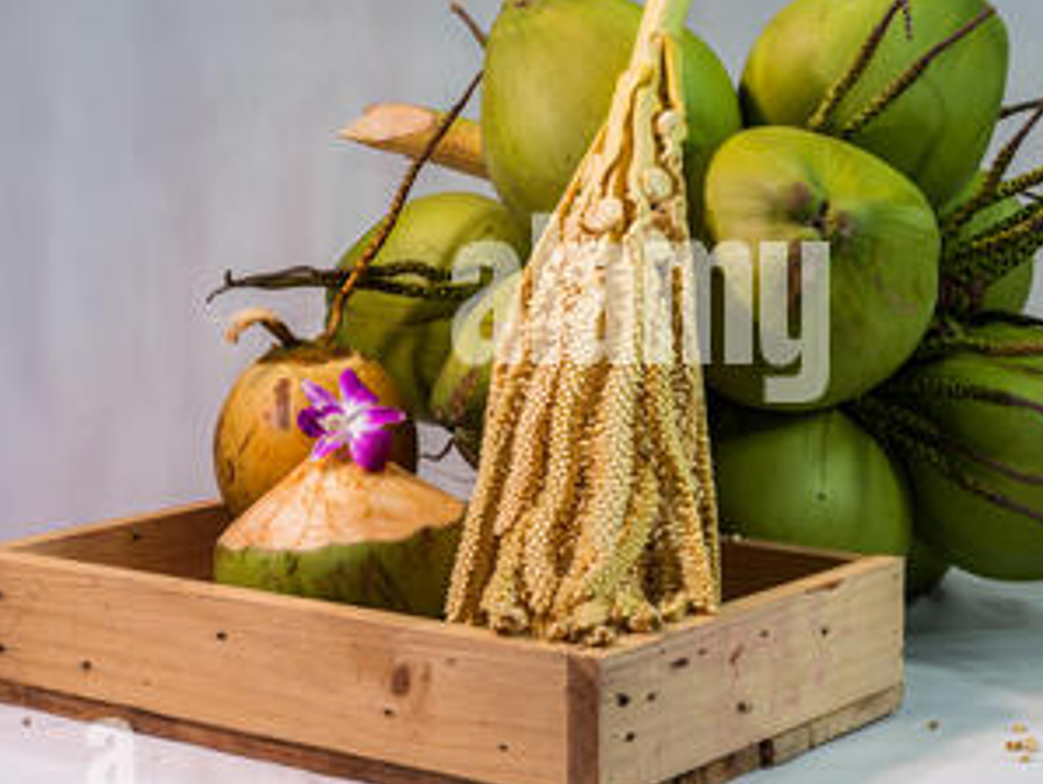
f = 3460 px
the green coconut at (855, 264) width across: 0.15 metres.
